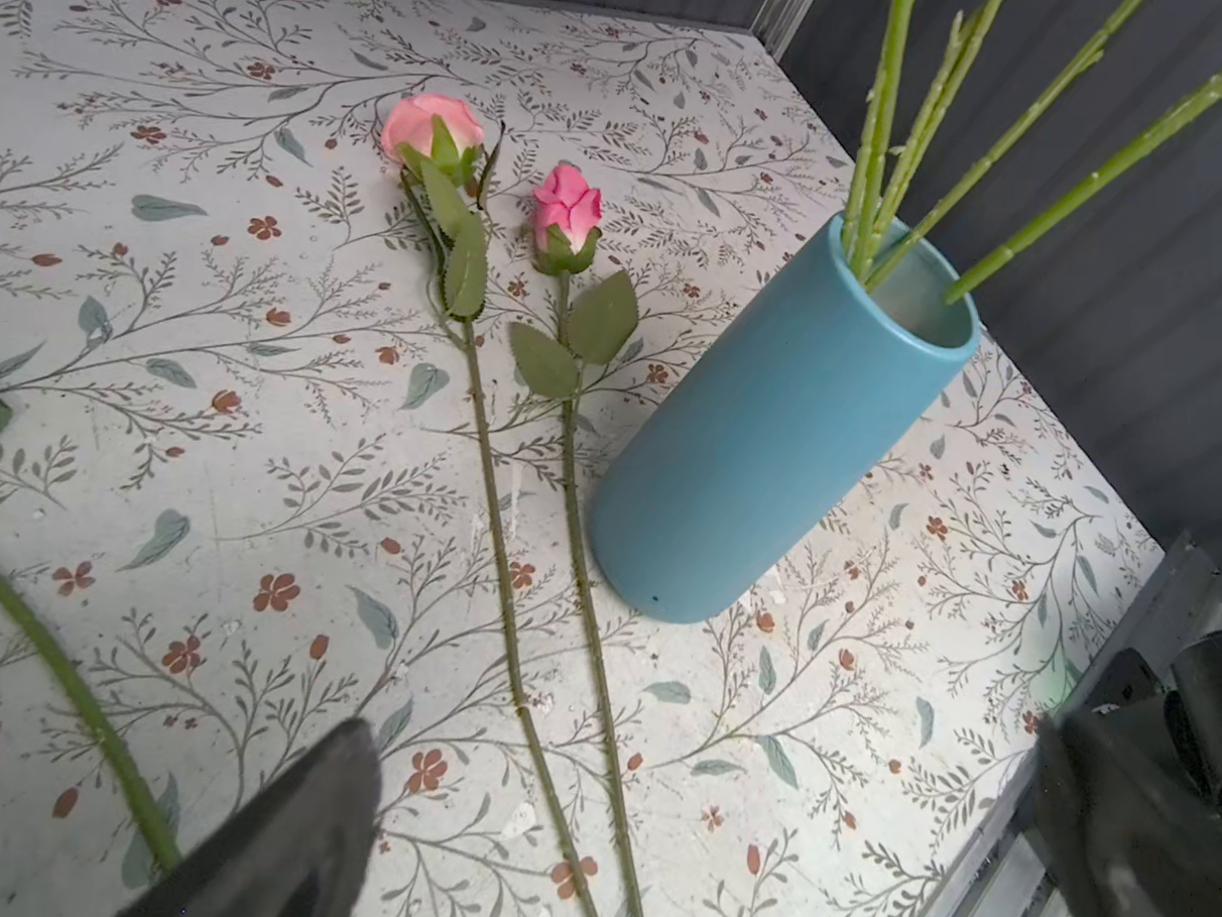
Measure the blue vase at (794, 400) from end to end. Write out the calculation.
Actual size ~ 21.7 cm
Opposite edges: (614, 587), (938, 253)
Size in pixels = sqrt((938 - 614)**2 + (587 - 253)**2) = 465 px
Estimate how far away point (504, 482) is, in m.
0.368
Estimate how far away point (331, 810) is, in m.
0.082
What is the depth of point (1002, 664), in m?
0.463
